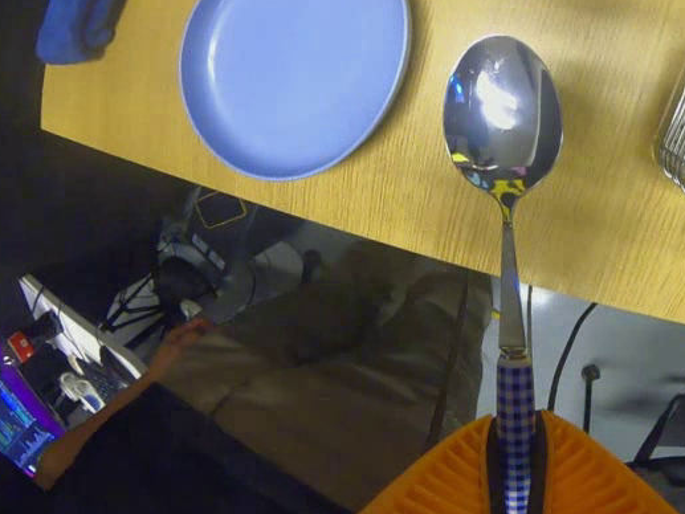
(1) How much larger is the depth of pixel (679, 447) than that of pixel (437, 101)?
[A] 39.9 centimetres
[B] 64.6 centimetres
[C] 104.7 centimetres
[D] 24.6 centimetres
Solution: [B] 64.6 centimetres
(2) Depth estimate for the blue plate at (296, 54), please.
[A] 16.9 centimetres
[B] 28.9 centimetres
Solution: [B] 28.9 centimetres
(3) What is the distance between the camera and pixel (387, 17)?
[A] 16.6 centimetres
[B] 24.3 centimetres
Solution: [B] 24.3 centimetres
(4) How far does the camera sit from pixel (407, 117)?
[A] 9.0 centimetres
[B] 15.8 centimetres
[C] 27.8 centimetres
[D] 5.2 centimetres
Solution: [C] 27.8 centimetres
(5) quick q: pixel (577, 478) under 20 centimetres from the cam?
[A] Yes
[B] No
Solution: [A] Yes
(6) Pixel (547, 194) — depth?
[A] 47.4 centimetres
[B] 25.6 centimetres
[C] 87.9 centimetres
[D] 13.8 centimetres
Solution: [B] 25.6 centimetres
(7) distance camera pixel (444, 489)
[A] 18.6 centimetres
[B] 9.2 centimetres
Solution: [B] 9.2 centimetres
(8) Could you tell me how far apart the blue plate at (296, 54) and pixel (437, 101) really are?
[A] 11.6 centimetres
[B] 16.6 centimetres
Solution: [A] 11.6 centimetres
